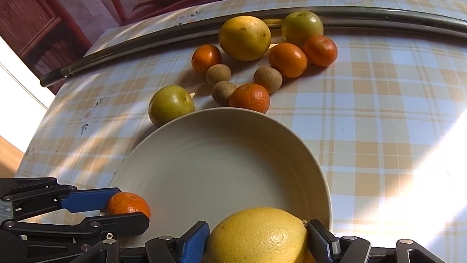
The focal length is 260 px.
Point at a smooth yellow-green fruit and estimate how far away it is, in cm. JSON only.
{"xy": [257, 250], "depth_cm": 11.2}
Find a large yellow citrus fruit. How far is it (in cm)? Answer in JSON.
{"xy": [244, 37], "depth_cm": 25.0}
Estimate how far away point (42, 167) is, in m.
0.312
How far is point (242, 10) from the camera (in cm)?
36.5
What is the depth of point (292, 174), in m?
0.193
